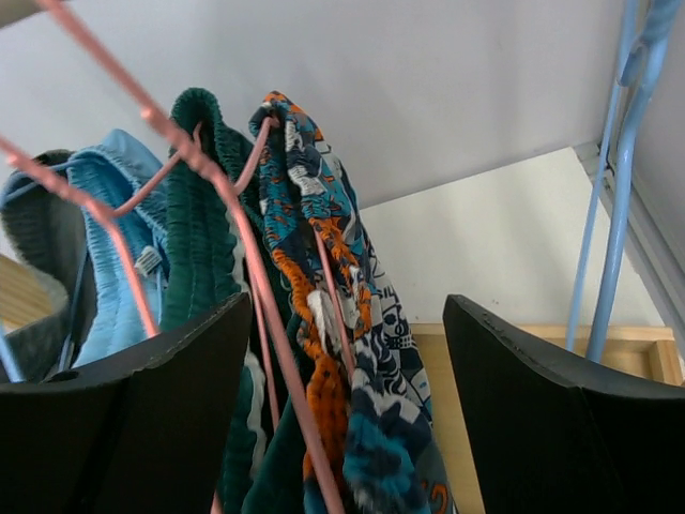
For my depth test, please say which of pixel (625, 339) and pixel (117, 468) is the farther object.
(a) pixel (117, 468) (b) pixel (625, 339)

(b)

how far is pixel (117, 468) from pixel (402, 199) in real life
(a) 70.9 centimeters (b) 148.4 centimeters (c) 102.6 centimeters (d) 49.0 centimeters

(a)

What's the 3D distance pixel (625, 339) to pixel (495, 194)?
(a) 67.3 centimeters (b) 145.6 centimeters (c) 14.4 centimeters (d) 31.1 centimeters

(d)

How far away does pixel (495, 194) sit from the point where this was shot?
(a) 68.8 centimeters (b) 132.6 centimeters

(a)

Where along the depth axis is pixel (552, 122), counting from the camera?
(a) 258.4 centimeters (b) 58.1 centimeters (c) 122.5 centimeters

(b)

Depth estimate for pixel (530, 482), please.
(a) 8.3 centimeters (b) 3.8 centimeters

(a)

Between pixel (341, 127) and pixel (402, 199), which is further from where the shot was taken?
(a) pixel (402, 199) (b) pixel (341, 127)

(a)

